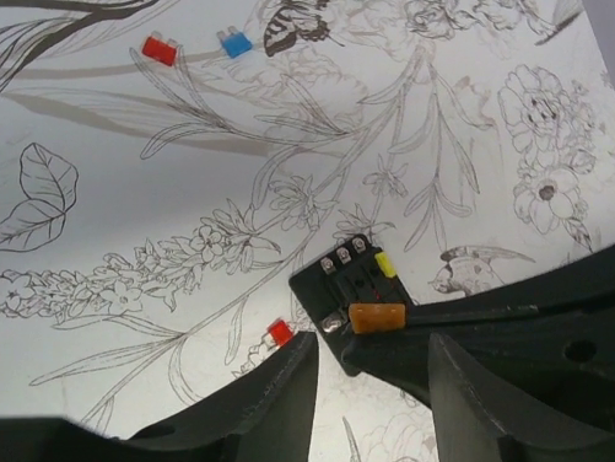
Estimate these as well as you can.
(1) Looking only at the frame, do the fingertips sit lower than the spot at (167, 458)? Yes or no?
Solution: No
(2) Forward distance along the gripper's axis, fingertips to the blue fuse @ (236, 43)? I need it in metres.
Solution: Roughly 0.267 metres
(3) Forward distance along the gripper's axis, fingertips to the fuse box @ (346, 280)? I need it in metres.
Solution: Roughly 0.136 metres
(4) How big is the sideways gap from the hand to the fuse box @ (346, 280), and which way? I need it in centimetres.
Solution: Left 1.5 centimetres
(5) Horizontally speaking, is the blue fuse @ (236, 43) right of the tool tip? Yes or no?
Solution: No
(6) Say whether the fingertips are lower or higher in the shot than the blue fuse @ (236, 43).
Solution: Lower
